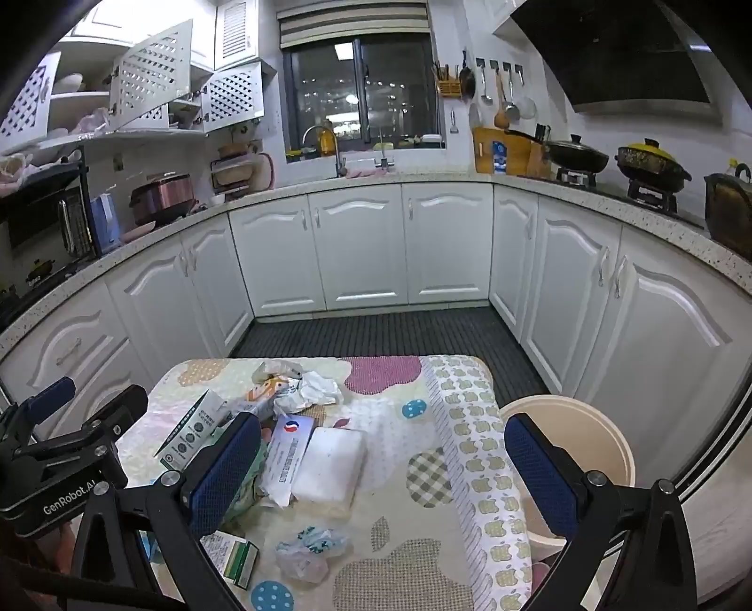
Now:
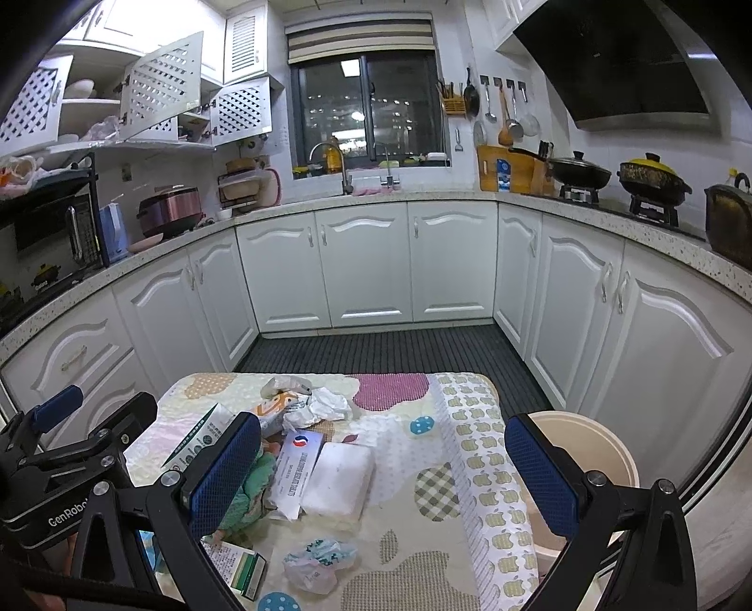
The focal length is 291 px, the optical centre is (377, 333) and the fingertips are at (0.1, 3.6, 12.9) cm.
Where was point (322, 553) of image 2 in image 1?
[312, 540]
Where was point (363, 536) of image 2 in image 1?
[354, 523]
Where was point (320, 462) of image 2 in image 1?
[311, 448]
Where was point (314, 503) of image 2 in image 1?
[305, 490]
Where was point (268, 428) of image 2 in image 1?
[259, 414]
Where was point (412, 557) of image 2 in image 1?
[404, 544]
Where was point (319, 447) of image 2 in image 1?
[310, 432]
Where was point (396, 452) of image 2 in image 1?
[388, 436]
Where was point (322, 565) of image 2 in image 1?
[312, 553]
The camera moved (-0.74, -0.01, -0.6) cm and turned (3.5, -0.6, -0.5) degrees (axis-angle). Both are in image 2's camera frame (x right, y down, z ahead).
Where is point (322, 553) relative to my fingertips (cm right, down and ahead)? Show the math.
Same point in image 1: (312, 540)
Lens distortion: too large to triangulate
Estimated depth ≈ 19.7 cm
Right of the camera ≈ -4.9 cm
Down from the camera ≈ 19.2 cm
From the fingertips = (right, down, depth) − fingertips = (-4.9, 19.2, 19.7) − (0.1, 3.6, 12.9) = (-5.0, 15.6, 6.8) cm
Between the fingers? no
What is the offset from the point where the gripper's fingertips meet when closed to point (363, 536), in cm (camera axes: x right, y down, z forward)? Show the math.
Same point in image 1: (354, 523)
Lens distortion: too large to triangulate
Estimated depth ≈ 23.1 cm
Right of the camera ≈ -1.4 cm
Down from the camera ≈ 19.7 cm
From the fingertips = (right, down, depth) − fingertips = (-1.4, 19.7, 23.1) − (0.1, 3.6, 12.9) = (-1.5, 16.1, 10.2) cm
Between the fingers? no
